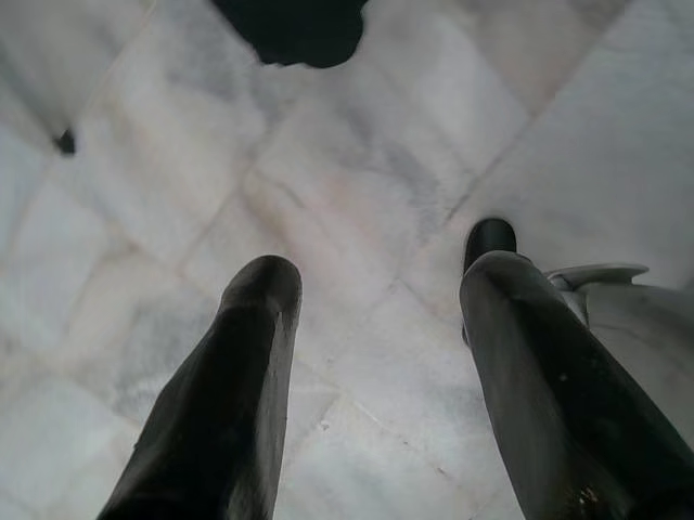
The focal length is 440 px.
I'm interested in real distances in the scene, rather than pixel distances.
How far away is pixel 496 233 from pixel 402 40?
29.7cm

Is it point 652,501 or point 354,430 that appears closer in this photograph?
point 652,501

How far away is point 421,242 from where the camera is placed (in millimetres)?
629

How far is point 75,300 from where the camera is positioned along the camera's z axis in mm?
697

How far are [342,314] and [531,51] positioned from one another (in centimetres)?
45.1

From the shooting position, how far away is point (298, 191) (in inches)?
25.26

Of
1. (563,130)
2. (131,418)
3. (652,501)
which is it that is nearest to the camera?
(652,501)

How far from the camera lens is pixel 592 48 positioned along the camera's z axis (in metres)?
0.579

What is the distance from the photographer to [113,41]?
2.131ft

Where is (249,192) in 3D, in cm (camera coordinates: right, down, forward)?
(-15.0, -10.6, 65.0)

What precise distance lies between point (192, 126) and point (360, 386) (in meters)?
0.465

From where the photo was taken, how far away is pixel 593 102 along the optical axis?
0.585m

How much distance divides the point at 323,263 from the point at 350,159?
156 mm

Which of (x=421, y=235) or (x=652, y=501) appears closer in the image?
(x=652, y=501)

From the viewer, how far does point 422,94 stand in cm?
60.7

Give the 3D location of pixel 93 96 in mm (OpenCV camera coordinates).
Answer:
(-394, -256, 661)

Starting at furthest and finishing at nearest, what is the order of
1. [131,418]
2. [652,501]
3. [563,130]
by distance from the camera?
[131,418]
[563,130]
[652,501]

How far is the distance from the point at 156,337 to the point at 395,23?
0.589 meters

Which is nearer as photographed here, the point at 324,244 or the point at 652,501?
the point at 652,501

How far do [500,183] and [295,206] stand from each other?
29.4 cm

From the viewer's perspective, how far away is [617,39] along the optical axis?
0.575 metres

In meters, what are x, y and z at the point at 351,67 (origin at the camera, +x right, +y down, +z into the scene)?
(0.002, -0.276, 0.614)

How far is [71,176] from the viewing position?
0.677m
